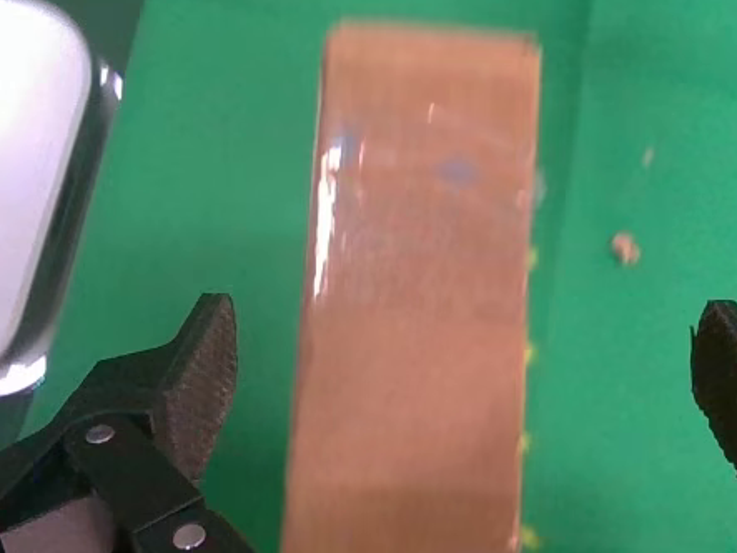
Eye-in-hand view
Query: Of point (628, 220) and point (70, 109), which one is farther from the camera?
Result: point (70, 109)
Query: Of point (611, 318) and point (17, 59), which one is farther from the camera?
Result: point (17, 59)
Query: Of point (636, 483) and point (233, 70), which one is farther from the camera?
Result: point (233, 70)
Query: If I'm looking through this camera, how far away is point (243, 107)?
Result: 0.454 m
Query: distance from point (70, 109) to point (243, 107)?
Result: 0.135 m
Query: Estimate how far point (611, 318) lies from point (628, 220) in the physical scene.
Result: 0.063 m
